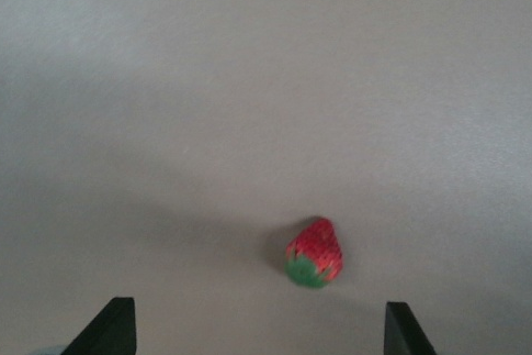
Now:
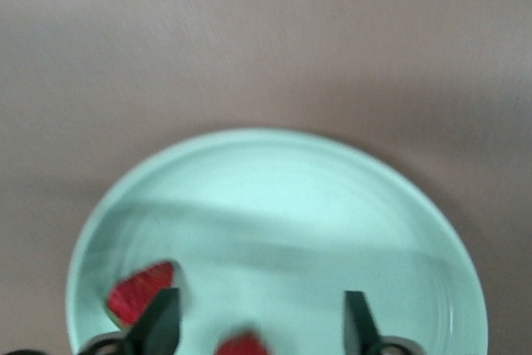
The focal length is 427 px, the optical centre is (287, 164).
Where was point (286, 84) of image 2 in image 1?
out of view
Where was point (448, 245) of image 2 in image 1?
out of view
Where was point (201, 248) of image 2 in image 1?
out of view
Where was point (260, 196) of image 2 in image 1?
out of view
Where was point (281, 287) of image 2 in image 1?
out of view
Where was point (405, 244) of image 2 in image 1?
out of view
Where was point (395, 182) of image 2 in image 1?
out of view
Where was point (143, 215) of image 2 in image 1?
out of view
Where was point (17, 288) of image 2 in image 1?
out of view
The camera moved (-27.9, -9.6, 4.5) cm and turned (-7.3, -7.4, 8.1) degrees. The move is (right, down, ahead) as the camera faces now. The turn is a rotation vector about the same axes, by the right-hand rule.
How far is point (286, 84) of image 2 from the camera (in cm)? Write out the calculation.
In image 1: out of view, so can't triangulate
Estimated depth ~ 20.0 cm
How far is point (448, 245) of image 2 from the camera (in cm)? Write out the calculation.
In image 1: out of view, so can't triangulate
Estimated depth ~ 18.3 cm
